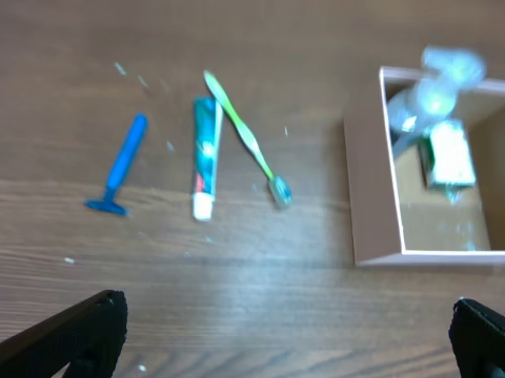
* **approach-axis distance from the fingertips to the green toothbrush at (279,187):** 10.5 inches
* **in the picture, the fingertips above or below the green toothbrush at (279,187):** below
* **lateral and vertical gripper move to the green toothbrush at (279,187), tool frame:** left 0.3 inches and down 3.5 inches
